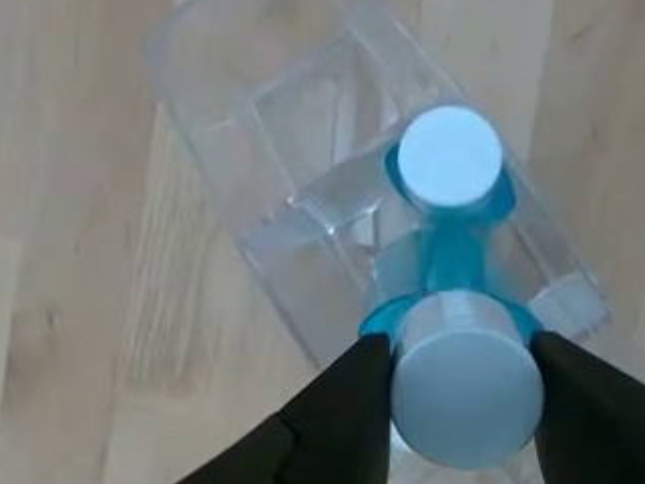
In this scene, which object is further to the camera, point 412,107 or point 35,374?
point 35,374

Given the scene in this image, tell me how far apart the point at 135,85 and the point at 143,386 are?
111 millimetres

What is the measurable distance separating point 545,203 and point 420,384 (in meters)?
0.148

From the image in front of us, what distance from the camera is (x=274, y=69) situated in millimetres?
236

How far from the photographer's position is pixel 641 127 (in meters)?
0.211

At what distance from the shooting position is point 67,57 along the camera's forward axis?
0.251 metres

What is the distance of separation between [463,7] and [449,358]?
0.553ft

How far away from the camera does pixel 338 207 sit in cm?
23.3

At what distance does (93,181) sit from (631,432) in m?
0.223

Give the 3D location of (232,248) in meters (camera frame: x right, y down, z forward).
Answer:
(-0.032, 0.002, 0.241)

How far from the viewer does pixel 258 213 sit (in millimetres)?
239

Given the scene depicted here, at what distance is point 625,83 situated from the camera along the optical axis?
0.692 feet

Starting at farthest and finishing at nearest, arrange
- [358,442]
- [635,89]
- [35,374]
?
[35,374], [635,89], [358,442]

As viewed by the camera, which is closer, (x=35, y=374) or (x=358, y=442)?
(x=358, y=442)

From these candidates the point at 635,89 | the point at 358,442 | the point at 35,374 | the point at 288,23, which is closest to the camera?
the point at 358,442

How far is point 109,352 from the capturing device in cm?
25.2

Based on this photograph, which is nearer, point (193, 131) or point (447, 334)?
point (447, 334)

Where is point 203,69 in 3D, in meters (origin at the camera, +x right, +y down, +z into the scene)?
(-0.042, -0.062, 0.241)

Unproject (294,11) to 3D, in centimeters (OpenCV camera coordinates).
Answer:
(-0.9, -8.2, 23.3)

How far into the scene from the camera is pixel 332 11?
0.230m

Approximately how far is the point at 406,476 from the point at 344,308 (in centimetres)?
6.5

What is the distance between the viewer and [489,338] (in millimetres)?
86

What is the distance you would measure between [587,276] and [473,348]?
0.485 feet
